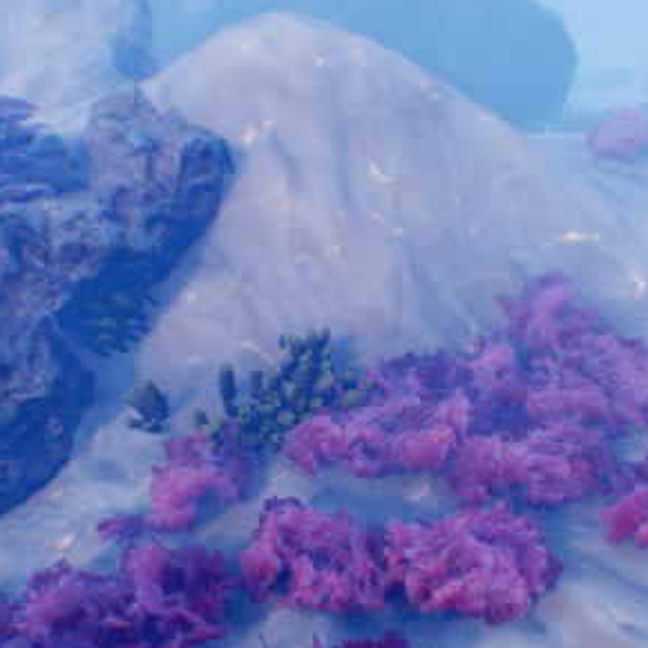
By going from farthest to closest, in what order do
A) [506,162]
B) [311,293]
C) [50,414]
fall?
1. [506,162]
2. [311,293]
3. [50,414]

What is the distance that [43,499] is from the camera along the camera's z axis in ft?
24.1

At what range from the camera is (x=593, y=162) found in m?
13.9

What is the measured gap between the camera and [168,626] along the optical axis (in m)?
5.12

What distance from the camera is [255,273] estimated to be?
348 inches

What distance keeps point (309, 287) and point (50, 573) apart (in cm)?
450

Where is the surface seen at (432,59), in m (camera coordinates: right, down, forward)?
(2.83, -6.67, 19.21)

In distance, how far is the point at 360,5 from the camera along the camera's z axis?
19.1m

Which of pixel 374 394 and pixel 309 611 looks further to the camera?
pixel 374 394

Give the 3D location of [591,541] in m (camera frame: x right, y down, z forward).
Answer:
(2.32, 1.90, 5.93)

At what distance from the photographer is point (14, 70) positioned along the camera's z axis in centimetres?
1404

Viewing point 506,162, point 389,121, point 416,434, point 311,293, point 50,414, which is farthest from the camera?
point 506,162

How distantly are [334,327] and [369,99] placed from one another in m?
3.10

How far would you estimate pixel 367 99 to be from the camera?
9.60 metres

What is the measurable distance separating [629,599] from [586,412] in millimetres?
2572

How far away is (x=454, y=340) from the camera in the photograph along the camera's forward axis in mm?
8942

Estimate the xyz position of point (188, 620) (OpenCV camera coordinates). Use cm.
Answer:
(-101, 223, 517)

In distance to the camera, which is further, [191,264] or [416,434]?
[191,264]

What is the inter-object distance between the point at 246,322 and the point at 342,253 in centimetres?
146

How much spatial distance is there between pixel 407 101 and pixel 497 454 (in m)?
5.35

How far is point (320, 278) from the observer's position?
28.9ft

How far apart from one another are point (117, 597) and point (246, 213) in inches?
205

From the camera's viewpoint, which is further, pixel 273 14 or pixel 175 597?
pixel 273 14
